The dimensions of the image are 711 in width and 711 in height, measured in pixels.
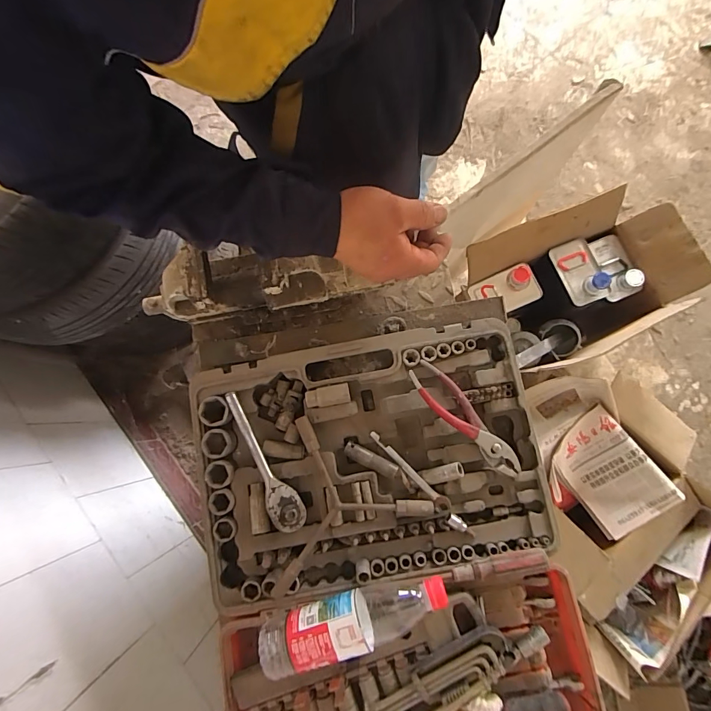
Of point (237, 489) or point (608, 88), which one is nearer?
point (237, 489)

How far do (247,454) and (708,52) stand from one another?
224.6 centimetres

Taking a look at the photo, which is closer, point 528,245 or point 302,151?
point 302,151

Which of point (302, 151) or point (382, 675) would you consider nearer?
point (302, 151)

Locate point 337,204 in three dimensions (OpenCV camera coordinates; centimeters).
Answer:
(-1.6, -13.4, 34.5)

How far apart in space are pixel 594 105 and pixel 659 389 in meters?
1.03

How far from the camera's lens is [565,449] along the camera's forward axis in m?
0.97

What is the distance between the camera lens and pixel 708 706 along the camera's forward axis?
1.05m

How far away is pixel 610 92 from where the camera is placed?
26.19 inches

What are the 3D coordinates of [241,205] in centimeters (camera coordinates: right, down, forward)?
(-9.5, -12.5, 32.5)

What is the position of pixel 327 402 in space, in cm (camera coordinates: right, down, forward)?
(-3.9, 6.6, 54.7)

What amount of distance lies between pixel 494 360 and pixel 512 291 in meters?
0.57

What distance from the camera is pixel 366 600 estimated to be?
50.2 centimetres

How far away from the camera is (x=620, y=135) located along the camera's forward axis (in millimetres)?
1487

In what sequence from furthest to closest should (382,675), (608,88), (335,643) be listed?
(608,88), (382,675), (335,643)

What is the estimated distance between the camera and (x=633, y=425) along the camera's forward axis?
38.92 inches

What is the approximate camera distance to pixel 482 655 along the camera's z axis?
1.558 ft

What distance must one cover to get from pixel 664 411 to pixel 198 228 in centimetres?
116.8

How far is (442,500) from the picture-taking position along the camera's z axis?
20.78 inches

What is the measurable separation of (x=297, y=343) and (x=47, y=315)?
55.4cm

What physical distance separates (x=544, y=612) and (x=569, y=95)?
1740mm

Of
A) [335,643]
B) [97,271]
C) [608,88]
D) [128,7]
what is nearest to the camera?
[128,7]

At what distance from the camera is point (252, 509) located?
53.3 centimetres
